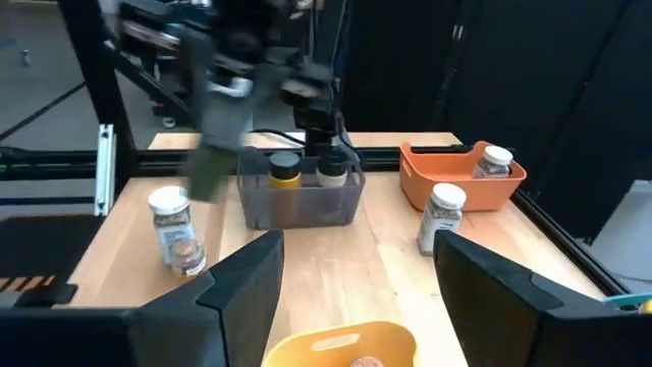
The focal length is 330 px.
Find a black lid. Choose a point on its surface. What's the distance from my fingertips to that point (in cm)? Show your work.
Where the fingertips would meet: at (360, 241), depth: about 10.9 cm
Black lid: at (283, 159), depth: about 48.5 cm
Ahead = object depth - fingertip depth = 48.5 - 10.9 = 37.6 cm
Right of the fingertips: about -7.6 cm
Down from the fingertips: about -5.6 cm
Total distance = sqrt(ahead^2 + right^2 + down^2) = sqrt(37.6^2 + (-7.6)^2 + (-5.6)^2) = 38.8 cm
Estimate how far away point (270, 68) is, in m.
0.290
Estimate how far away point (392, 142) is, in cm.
81.0
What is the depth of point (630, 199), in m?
2.328
